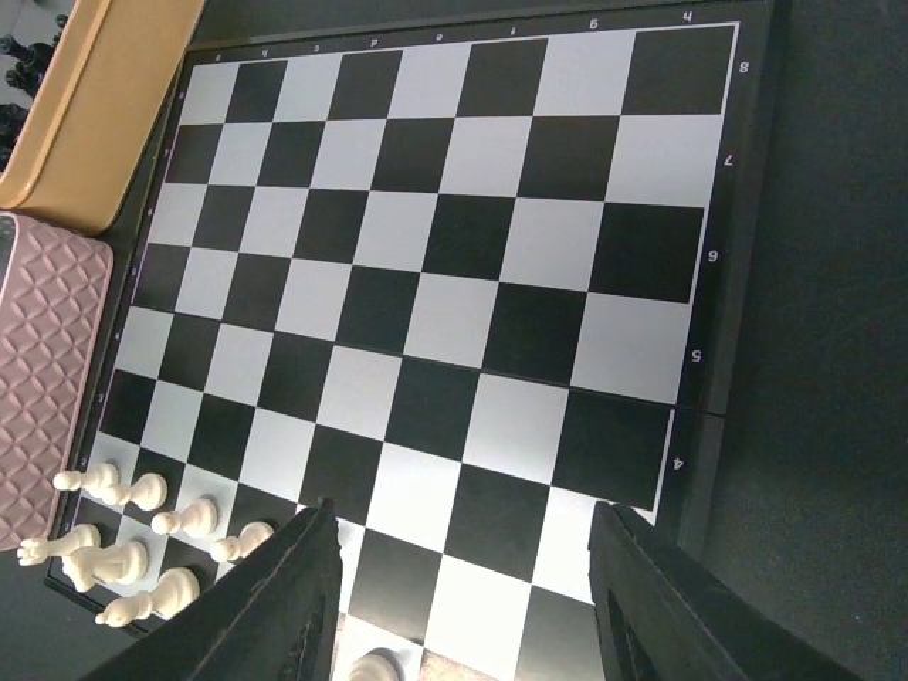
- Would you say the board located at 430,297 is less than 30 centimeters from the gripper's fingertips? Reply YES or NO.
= YES.
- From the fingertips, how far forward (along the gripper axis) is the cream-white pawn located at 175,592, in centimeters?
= 8.1
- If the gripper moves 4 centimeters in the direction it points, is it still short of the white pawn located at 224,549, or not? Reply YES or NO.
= YES.
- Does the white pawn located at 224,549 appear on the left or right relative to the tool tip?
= left
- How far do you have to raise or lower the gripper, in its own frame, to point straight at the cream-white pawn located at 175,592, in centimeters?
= 11.4 down
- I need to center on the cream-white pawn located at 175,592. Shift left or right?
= left
